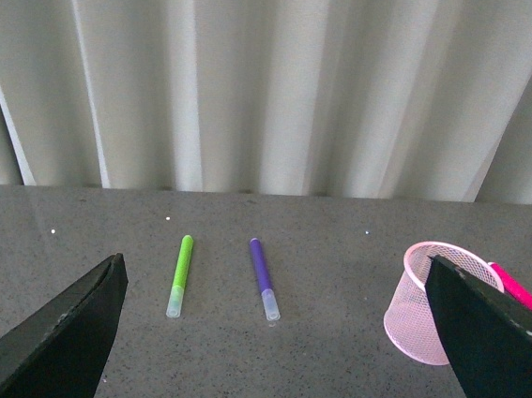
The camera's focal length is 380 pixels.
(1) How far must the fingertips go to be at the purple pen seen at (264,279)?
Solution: 381 mm
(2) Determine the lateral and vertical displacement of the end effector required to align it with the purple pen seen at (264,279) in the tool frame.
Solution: right: 24 mm and down: 262 mm
